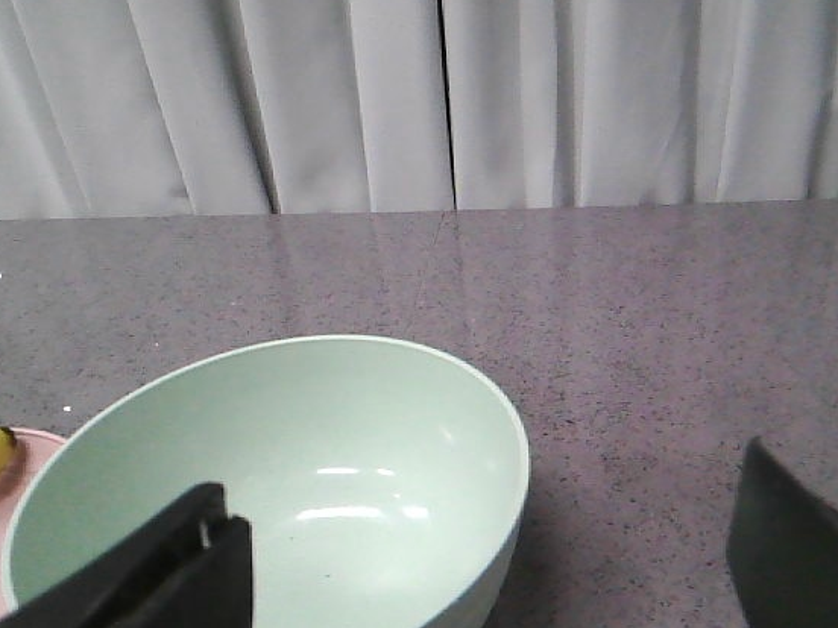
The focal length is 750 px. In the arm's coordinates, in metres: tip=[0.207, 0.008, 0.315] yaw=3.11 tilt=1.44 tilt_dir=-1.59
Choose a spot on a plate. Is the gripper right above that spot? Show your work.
Plate: pixel (41, 445)
Where the gripper would land: below the picture
Gap right in the picture ≈ -0.269 m
Gap up in the picture ≈ 0.264 m
Picture right, in the arm's axes = (cos(yaw), sin(yaw)) = (cos(3.11), sin(3.11)) = (-1.000, 0.032)
Picture up, in the arm's axes = (-sin(yaw), cos(yaw)) = (-0.032, -1.000)
Move = gap right × picture right + gap up × picture up = -0.269 × (-1.000, 0.032) + 0.264 × (-0.032, -1.000) = (0.261, -0.273) m
Target = tip + move = (0.207, 0.008) + (0.261, -0.273) = (0.468, -0.265) m
Distance to move = √(0.261² + (-0.273)²) = 0.378 m
Lined up (within 0.02 m)? 0.378 ≥ 0.02, so no
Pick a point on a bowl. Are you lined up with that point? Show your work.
Bowl: pixel (372, 457)
Where the gripper would land: below the picture
Gap right in the picture ≈ -0.071 m
Gap up in the picture ≈ 0.228 m
Picture right, in the arm's axes = (cos(yaw), sin(yaw)) = (cos(3.11), sin(3.11)) = (-1.000, 0.032)
Picture up, in the arm's axes = (-sin(yaw), cos(yaw)) = (-0.032, -1.000)
Move = gap right × picture right + gap up × picture up = -0.071 × (-1.000, 0.032) + 0.228 × (-0.032, -1.000) = (0.064, -0.230) m
Target = tip + move = (0.207, 0.008) + (0.064, -0.230) = (0.271, -0.222) m
Distance to move = √(0.064² + (-0.230)²) = 0.239 m
Lined up (within 0.02 m)? 0.239 ≥ 0.02, so no
